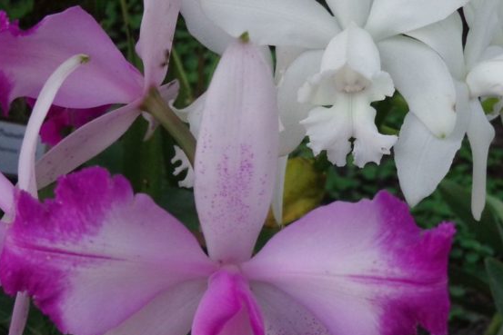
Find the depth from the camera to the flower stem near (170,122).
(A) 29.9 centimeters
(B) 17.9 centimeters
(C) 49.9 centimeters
(A) 29.9 centimeters
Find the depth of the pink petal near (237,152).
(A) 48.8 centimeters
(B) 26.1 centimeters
(B) 26.1 centimeters
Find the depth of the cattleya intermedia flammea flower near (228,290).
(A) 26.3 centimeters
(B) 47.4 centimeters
(A) 26.3 centimeters
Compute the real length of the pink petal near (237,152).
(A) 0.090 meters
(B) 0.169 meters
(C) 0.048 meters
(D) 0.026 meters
(C) 0.048 meters
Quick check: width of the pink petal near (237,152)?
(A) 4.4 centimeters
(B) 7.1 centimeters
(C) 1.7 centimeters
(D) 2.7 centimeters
(C) 1.7 centimeters
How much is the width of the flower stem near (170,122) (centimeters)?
0.4 centimeters
